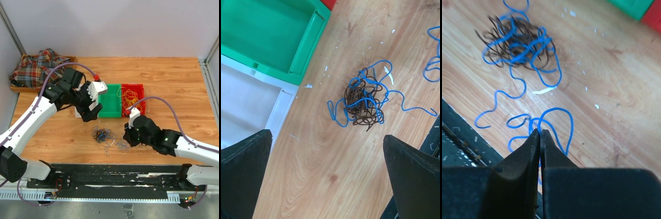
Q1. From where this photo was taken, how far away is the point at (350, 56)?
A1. That's 33.0 centimetres.

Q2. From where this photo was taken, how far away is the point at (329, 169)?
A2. That's 35.8 centimetres.

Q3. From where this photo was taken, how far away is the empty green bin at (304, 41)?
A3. That's 28.3 centimetres.

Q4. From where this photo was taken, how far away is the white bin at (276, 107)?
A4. That's 29.7 centimetres.

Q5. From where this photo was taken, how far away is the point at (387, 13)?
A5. That's 32.1 centimetres.

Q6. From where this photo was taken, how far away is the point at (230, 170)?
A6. That's 8.6 centimetres.

